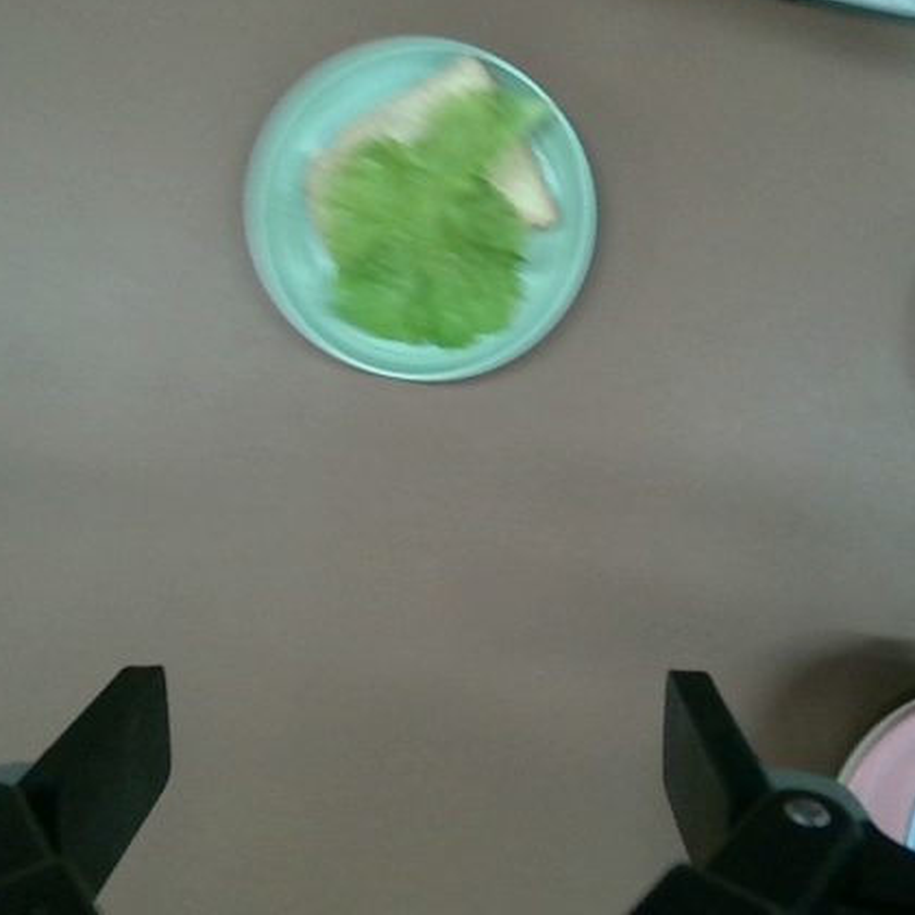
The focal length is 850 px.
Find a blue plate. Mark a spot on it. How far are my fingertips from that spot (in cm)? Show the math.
Where the fingertips would meet: pixel (415, 720), depth ≈ 16.4 cm
Blue plate: pixel (343, 88), depth ≈ 49.8 cm
Ahead = object depth − fingertip depth = 49.8 − 16.4 = 33.4 cm
Right of the fingertips ≈ -6.4 cm
Down from the fingertips ≈ -24.7 cm
Total distance = √(ahead² + right² + down²) = √(33.4² + (-6.4)² + (-24.7)²) = 42.0 cm
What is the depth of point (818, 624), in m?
0.523
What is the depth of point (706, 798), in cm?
12.1
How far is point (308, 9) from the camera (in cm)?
51.2
